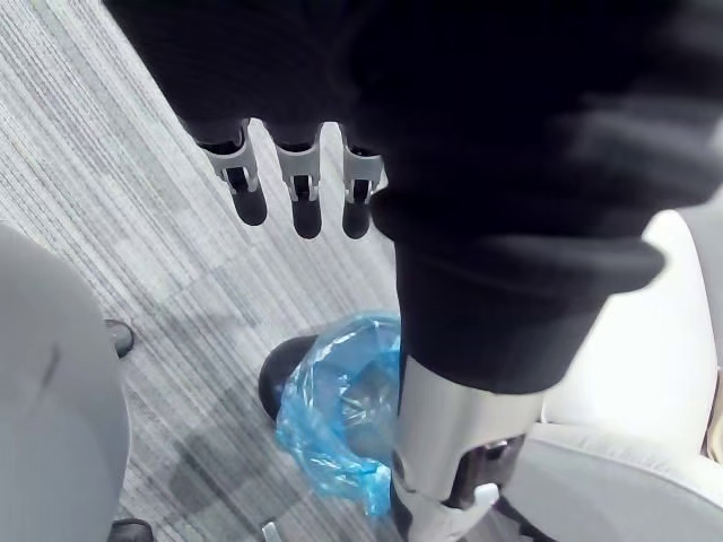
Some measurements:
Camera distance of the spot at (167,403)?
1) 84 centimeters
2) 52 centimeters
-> 2
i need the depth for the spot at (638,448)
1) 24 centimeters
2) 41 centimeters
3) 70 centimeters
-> 2
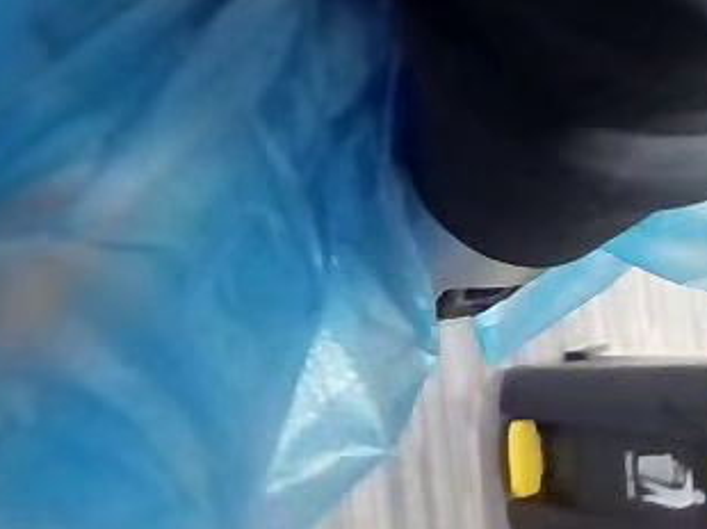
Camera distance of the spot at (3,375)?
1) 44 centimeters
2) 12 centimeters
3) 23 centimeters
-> 2
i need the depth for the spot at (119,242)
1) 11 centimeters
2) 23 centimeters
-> 1
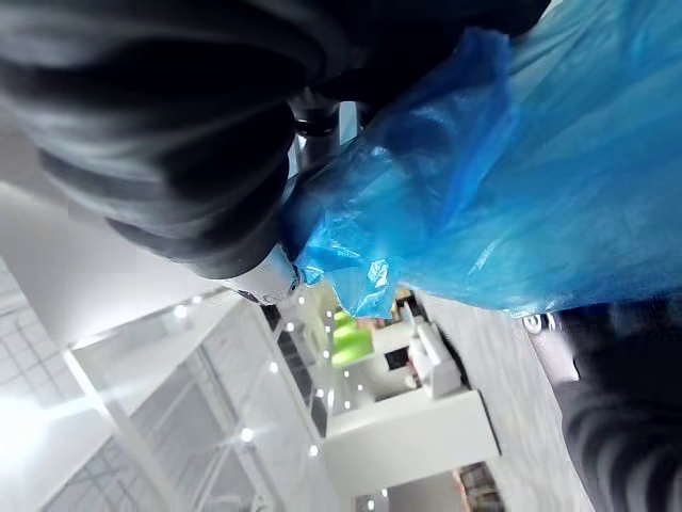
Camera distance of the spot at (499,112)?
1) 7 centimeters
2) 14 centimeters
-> 1
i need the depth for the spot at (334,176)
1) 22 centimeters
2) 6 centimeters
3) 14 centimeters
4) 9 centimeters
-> 4
